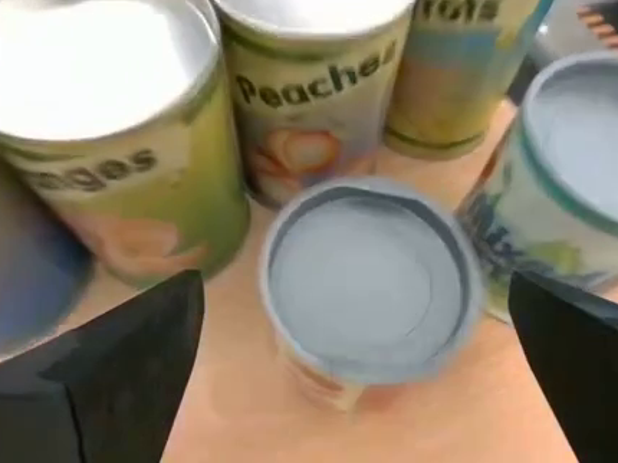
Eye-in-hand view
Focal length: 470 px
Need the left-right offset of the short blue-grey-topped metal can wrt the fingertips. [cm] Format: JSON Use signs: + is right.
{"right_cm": 0.3}
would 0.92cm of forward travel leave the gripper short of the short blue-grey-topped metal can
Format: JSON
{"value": true}
